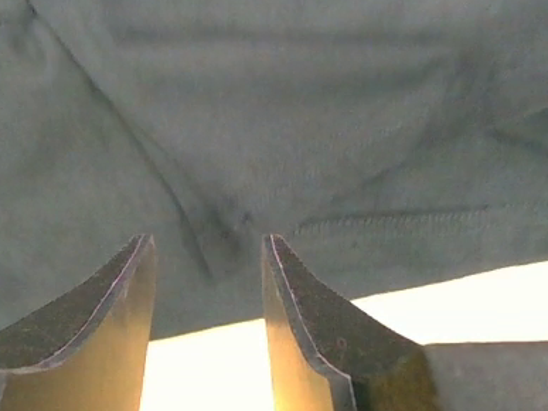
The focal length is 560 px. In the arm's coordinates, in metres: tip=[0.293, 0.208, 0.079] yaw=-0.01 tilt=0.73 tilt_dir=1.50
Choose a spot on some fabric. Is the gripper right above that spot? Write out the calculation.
Fabric: pixel (390, 53)
Going straight down, the gripper lands at: (203, 207)
Offset right in the picture ≈ 0.071 m
Offset up in the picture ≈ 0.057 m
Picture right, in the arm's axes = (cos(yaw), sin(yaw)) = (cos(-0.01), sin(-0.01)) = (1.000, -0.010)
Picture up, in the arm's axes = (-sin(yaw), cos(yaw)) = (0.010, 1.000)
Move = offset right · picture right + offset up · picture up = 0.071 · (1.000, -0.010) + 0.057 · (0.010, 1.000) = (0.072, 0.056) m
Goal = tip + move = (0.293, 0.208) + (0.072, 0.056) = (0.365, 0.264) m
Length of the move = √(0.072² + 0.056²) = 0.091 m
Lined up (within 0.02 m)? 0.091 ≥ 0.02, so no
